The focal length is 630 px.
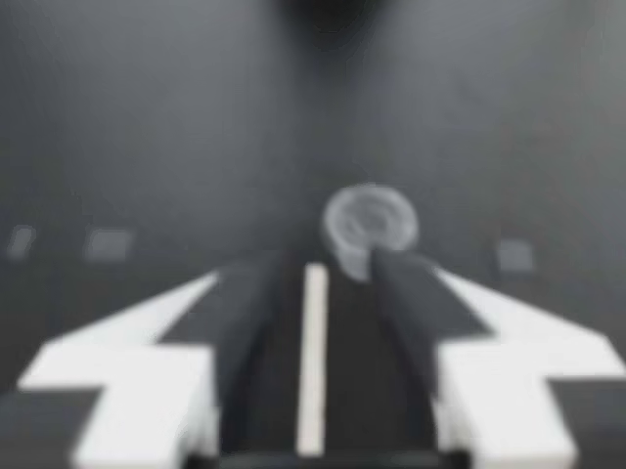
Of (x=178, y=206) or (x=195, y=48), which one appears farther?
(x=195, y=48)

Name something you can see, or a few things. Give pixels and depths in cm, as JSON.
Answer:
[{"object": "strip", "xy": [314, 352], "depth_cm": 29.5}]

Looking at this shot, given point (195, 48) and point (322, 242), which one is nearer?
point (322, 242)

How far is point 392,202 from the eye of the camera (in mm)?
311

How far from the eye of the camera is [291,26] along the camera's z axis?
17.40 inches

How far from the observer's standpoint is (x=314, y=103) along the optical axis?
15.63 inches

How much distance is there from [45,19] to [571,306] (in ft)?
1.298

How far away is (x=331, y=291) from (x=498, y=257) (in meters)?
0.091

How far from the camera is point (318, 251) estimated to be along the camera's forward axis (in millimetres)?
328

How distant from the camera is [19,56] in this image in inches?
16.38

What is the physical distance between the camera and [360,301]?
1.020 feet

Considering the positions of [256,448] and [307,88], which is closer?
[256,448]

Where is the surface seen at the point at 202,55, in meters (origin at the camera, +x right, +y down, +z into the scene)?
(-0.087, -0.119, 0.420)

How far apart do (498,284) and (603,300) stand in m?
0.053

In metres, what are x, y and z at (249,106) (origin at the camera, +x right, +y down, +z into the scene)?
(-0.052, -0.078, 0.392)

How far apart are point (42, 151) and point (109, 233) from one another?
0.254 ft

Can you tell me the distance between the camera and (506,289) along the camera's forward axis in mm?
318

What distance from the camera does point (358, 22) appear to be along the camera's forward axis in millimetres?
447
